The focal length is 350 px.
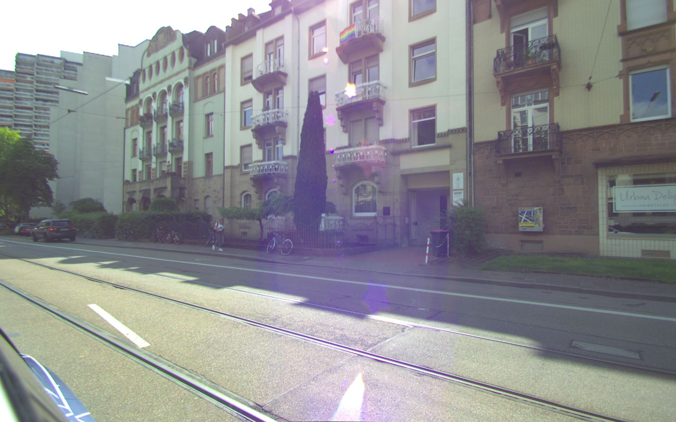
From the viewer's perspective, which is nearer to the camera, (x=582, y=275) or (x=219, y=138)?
(x=582, y=275)

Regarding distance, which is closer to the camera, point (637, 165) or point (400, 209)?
point (637, 165)

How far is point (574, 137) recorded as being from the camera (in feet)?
47.3

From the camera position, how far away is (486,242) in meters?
16.3

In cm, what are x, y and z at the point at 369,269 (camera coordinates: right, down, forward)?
(125, 194, 1184)

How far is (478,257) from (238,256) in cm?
1006

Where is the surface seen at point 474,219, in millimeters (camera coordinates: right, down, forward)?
(6086, 425, 15086)

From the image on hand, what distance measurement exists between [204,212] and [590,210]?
24.4 metres

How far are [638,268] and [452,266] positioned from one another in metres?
4.83

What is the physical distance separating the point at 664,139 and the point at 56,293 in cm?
1909

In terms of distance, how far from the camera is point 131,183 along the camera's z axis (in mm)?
35083

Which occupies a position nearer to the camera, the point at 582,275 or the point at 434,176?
the point at 582,275

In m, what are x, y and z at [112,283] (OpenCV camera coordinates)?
(-5.41, 1.76, 8.64)

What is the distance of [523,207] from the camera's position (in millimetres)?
15314

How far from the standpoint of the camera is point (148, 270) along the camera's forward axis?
11042 mm

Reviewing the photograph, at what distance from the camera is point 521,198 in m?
15.6

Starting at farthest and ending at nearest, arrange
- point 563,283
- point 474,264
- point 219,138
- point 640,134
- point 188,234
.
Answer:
point 219,138
point 188,234
point 640,134
point 474,264
point 563,283

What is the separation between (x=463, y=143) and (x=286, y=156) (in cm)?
1204

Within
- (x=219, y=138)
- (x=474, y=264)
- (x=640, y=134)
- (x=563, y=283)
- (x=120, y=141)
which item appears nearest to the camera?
(x=563, y=283)

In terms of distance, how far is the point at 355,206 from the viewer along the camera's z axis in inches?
837

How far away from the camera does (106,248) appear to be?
21.3m

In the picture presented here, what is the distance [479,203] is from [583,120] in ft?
17.0

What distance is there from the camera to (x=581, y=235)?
14191mm
